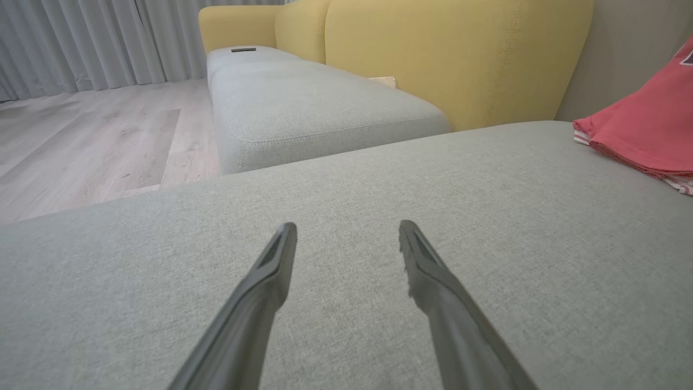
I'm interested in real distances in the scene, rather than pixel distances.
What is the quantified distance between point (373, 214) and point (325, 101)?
0.49m

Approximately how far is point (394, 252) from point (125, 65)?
12.461 ft

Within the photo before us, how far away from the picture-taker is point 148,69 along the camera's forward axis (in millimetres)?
2802

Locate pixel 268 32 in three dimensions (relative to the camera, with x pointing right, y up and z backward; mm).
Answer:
(-695, 1554, -2316)

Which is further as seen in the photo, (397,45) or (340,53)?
(340,53)

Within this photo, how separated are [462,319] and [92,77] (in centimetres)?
394.5

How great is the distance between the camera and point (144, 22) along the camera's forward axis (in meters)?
2.60

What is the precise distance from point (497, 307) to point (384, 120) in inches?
20.18

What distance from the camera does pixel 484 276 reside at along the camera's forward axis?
0.17 metres

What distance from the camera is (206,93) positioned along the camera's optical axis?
235.7 centimetres

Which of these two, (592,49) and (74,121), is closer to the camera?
(592,49)

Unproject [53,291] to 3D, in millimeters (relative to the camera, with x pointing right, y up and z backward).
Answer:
(-195, -57, -165)

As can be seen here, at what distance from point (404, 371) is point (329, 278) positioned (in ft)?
0.22

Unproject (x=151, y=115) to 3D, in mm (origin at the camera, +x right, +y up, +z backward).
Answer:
(-1385, 651, -1838)

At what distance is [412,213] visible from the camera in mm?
224

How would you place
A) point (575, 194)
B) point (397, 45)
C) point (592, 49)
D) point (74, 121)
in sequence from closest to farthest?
point (575, 194) → point (592, 49) → point (397, 45) → point (74, 121)

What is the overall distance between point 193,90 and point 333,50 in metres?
1.88

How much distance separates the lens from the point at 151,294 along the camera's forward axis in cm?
16.2

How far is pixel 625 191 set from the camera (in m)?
0.26

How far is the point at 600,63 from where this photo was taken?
0.62 meters

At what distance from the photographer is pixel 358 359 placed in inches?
5.14

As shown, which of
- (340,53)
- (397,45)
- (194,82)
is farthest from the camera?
(194,82)

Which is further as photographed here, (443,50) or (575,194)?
(443,50)
